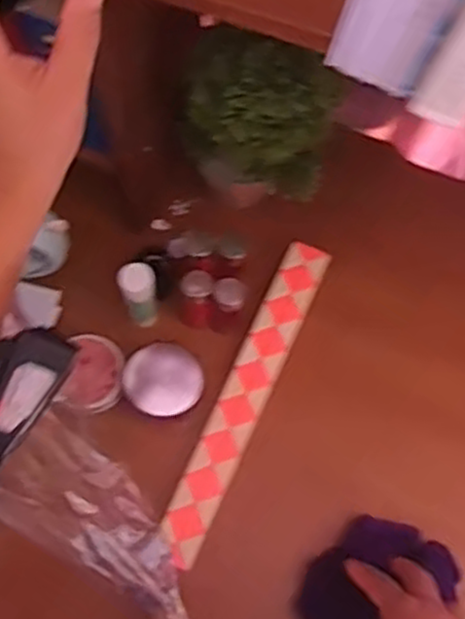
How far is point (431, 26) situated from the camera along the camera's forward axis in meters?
0.33

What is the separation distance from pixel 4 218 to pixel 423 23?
0.716 feet

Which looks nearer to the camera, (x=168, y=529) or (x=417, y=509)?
(x=168, y=529)

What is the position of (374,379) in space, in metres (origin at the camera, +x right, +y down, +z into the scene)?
(0.134, 0.066, 0.737)

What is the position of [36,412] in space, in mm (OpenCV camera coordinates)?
(-104, 54, 400)

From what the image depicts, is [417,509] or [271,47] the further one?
[417,509]

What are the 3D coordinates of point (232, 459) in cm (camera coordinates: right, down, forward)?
(-0.1, 12.4, 63.9)

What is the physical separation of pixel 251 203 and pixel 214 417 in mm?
213

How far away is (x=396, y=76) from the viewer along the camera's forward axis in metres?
0.37

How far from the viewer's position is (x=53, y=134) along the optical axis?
37.2 centimetres

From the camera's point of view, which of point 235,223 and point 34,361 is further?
point 235,223

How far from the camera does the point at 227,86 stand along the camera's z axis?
1.686 feet

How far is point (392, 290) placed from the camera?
73.7 centimetres

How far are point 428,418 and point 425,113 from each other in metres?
0.41

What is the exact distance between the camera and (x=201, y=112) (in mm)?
541

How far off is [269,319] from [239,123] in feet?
0.67

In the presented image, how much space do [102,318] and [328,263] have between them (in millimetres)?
220

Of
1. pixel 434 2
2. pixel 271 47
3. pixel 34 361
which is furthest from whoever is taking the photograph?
pixel 271 47

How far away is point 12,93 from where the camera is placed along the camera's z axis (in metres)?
0.36

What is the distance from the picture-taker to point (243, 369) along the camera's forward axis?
0.67 metres

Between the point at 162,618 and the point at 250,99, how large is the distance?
1.250 ft

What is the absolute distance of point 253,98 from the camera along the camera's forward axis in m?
0.52

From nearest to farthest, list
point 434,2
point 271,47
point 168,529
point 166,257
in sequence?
point 434,2, point 271,47, point 168,529, point 166,257
